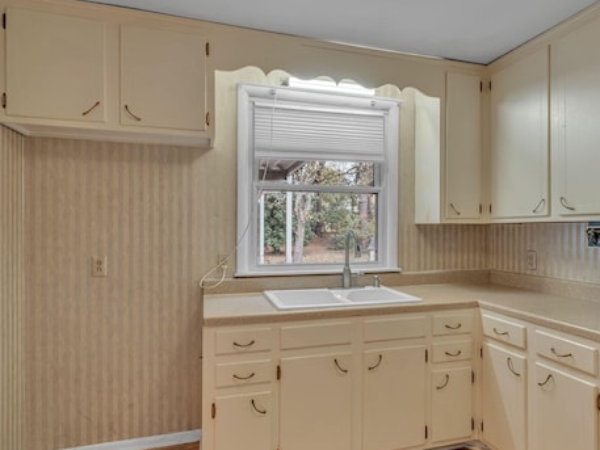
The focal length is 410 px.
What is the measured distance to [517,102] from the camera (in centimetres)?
241

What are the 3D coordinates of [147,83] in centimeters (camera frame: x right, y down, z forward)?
(-75, -70, 213)

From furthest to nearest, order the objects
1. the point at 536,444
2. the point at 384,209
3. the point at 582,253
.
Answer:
the point at 384,209 → the point at 582,253 → the point at 536,444

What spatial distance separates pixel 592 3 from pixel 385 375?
2.09m

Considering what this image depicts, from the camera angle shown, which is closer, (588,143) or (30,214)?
(588,143)

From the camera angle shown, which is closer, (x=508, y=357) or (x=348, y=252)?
(x=508, y=357)

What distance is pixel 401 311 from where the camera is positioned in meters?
2.15

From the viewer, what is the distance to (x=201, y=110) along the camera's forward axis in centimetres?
218

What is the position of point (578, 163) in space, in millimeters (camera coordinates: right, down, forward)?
(1401, -309, 1999)

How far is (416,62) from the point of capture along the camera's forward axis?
250 centimetres

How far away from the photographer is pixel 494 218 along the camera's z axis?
2.61 metres

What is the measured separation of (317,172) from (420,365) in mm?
1386

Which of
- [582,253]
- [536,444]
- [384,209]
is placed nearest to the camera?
[536,444]

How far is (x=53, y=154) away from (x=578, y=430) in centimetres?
290

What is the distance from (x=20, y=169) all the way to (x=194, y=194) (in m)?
0.88

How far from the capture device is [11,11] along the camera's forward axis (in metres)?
2.01

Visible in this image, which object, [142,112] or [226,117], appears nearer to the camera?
[142,112]

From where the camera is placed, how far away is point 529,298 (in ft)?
7.56

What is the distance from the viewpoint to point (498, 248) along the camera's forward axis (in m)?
2.93

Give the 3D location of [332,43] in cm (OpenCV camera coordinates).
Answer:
(19, -100, 232)

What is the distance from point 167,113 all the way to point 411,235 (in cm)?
175

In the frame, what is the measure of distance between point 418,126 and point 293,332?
5.66ft

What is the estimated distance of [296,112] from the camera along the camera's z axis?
271 cm
